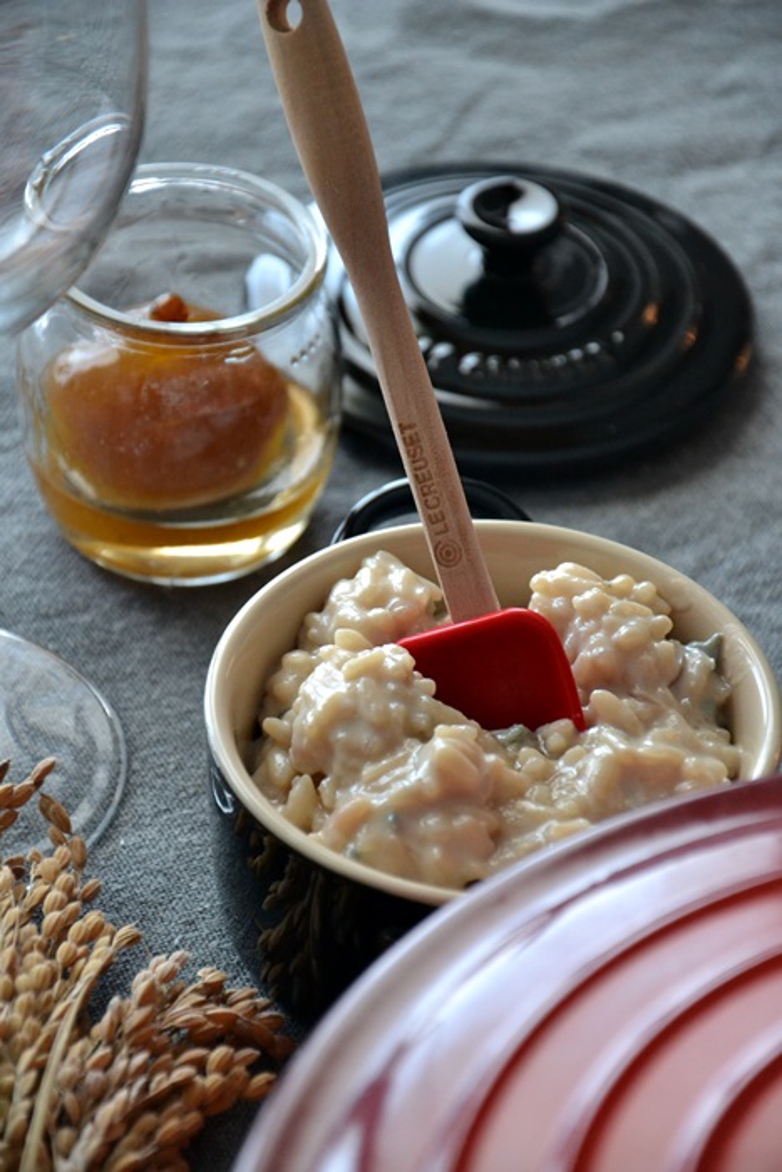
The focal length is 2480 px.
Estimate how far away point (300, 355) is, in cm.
53.6
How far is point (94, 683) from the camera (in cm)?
52.3
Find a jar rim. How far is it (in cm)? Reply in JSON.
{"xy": [233, 320], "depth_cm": 51.2}
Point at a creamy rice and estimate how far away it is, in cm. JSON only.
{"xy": [463, 771], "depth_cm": 43.3}
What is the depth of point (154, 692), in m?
0.522
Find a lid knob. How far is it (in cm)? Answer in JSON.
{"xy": [508, 216], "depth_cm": 58.4}
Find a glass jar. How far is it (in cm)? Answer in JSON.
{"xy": [186, 382], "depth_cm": 51.8}
